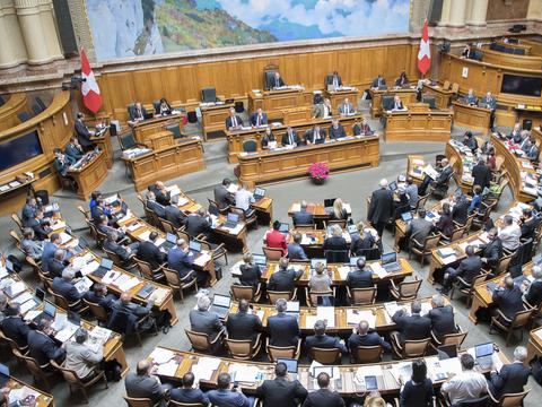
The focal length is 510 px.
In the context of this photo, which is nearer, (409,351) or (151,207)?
(409,351)

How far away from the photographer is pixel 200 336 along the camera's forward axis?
8.34 metres

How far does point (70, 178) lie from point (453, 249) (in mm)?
10699

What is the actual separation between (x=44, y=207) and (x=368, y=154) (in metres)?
9.27

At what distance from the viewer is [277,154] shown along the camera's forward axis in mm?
15022

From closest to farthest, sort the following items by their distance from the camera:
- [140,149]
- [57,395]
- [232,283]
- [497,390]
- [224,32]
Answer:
[497,390]
[57,395]
[232,283]
[140,149]
[224,32]

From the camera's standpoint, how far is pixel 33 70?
54.2ft

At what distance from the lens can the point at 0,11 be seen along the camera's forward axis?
15701mm

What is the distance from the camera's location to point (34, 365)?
8.29 meters

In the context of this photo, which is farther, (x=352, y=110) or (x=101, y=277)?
(x=352, y=110)

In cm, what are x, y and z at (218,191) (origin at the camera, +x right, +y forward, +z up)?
(-129, 1286, 29)

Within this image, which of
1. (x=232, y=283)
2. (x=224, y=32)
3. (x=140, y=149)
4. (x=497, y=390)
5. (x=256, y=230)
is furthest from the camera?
(x=224, y=32)

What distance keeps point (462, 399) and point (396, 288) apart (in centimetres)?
304

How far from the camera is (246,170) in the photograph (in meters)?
15.1

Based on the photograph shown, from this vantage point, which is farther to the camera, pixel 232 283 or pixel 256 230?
pixel 256 230

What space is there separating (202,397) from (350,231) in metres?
5.39

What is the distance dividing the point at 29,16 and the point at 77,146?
4.28m

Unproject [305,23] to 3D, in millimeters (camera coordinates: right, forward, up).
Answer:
(1364, 20110, 7081)

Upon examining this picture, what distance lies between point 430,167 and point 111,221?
28.1ft

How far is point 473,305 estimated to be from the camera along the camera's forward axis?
9431 mm

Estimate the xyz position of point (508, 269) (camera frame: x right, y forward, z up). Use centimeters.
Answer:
(474, 992, -132)

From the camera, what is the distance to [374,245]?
10.6 metres

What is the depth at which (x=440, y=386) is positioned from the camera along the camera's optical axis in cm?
723
